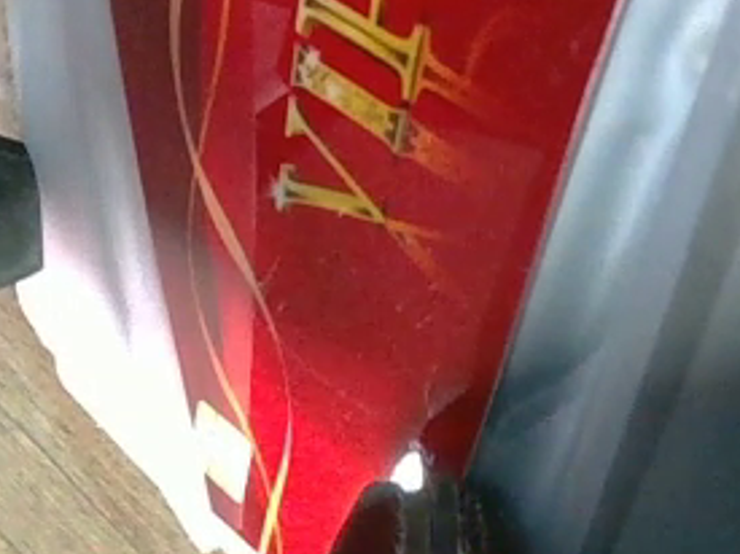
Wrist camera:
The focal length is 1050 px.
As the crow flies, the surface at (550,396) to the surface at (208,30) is 4.2 cm.
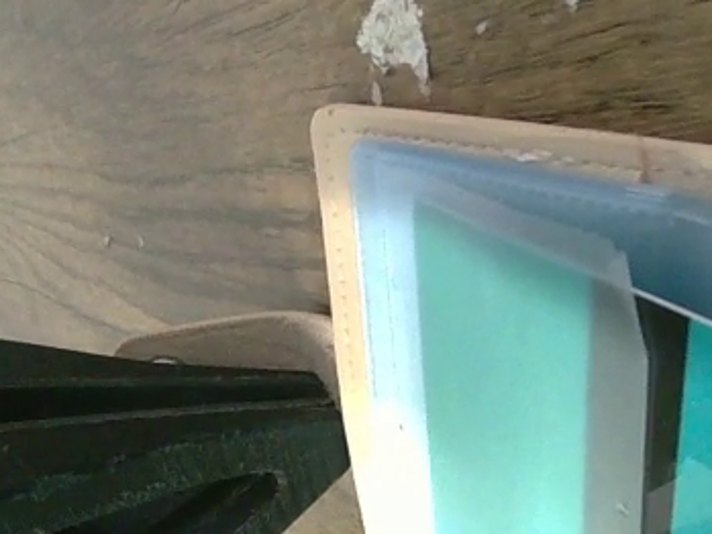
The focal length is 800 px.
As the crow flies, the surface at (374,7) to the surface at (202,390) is 7.5 cm.
